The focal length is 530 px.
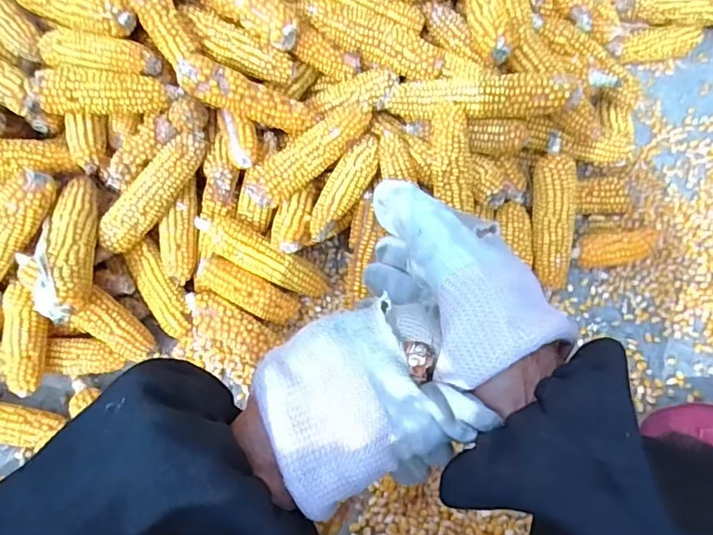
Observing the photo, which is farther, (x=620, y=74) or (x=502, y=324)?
(x=620, y=74)

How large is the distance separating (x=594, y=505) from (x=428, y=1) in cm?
71.3

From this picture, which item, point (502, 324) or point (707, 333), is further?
point (707, 333)

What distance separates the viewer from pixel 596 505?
0.149 meters

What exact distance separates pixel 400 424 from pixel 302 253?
1.808ft

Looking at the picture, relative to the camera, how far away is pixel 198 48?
25.32 inches

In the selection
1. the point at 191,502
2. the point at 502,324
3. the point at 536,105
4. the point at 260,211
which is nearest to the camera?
the point at 191,502

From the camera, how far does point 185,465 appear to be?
170mm

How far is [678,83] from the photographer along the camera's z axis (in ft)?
2.743

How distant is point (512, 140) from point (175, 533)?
599mm

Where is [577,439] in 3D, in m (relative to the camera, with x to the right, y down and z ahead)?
(0.066, 0.052, 0.160)

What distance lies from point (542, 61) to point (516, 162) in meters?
0.129

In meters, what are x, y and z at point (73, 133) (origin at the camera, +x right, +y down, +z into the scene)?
(-0.341, -0.161, 0.637)

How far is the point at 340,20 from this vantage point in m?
0.633

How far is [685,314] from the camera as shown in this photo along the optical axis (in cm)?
68.4

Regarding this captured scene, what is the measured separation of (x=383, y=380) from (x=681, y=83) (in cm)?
86.6

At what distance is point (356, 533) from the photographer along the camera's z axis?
597 millimetres

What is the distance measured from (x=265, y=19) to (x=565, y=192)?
41.7cm

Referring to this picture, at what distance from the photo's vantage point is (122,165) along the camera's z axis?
24.75 inches

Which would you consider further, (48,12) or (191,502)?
(48,12)

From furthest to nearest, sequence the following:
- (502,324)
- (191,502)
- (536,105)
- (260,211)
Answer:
1. (260,211)
2. (536,105)
3. (502,324)
4. (191,502)

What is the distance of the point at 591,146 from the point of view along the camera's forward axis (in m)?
0.687

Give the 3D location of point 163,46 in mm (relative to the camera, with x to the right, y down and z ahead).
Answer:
(-226, -258, 618)
